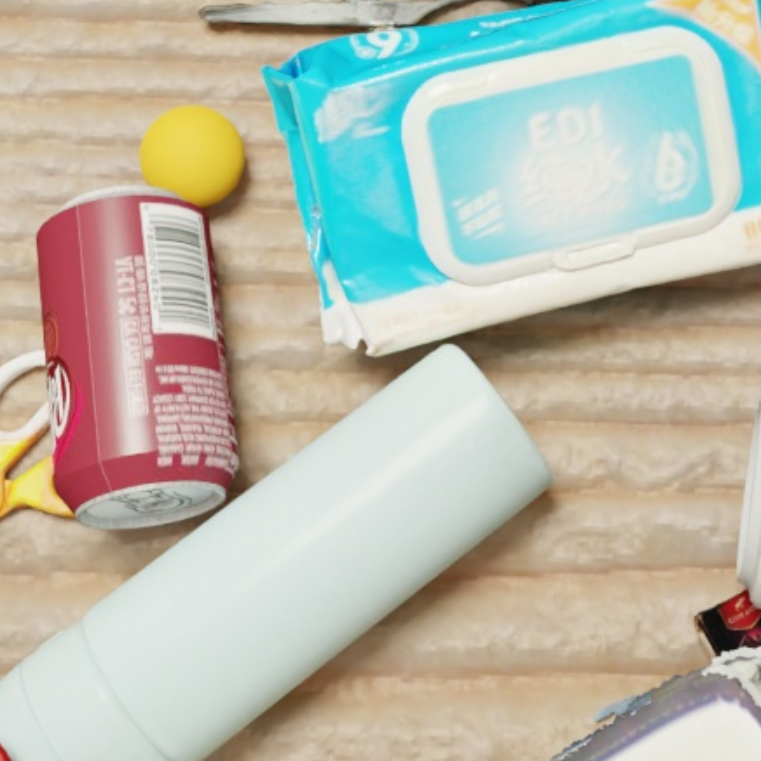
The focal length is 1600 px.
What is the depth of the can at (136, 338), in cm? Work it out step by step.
Edge pixels: (123, 188), (147, 528)
Physical span ≈ 12.4 cm
Apparent span = √((147 − 123)² + (528 − 188)²) = 341 px
Distance from the camera = focal length × physical span / apparent span = 1600 × 12.4 / 341 = 58.2 cm
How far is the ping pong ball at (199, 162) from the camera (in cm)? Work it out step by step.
Edge pixels: (139, 156), (246, 156)
Physical span ≈ 4.2 cm
Apparent span = 246 − 139 = 107 px
Distance from the camera = focal length × physical span / apparent span = 1600 × 4.2 / 107 = 62.8 cm
